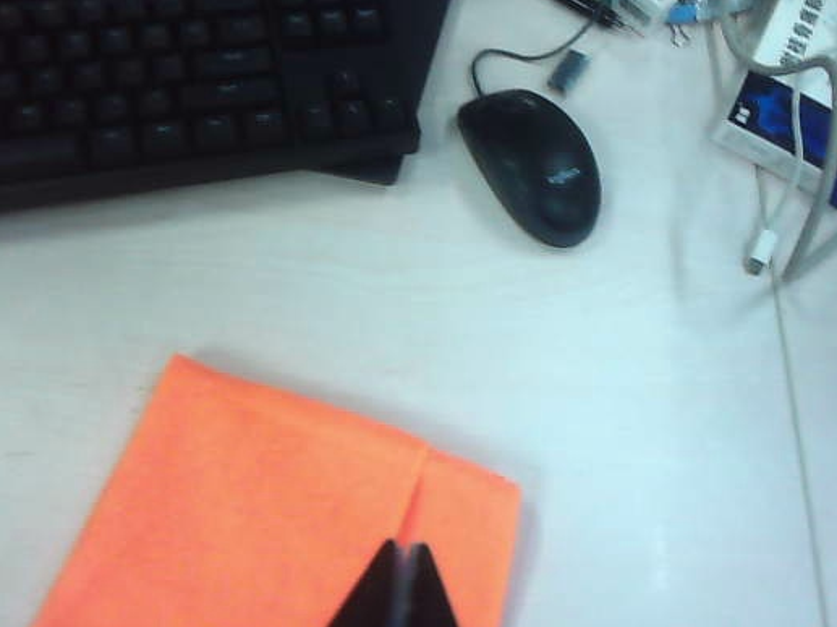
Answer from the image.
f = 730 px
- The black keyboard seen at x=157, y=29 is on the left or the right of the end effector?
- Left.
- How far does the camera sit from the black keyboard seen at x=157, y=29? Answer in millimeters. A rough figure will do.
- 384 millimeters.
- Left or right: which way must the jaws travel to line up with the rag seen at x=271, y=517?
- Left.
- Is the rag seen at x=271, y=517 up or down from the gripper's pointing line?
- Down.
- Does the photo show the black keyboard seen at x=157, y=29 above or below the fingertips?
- Above.
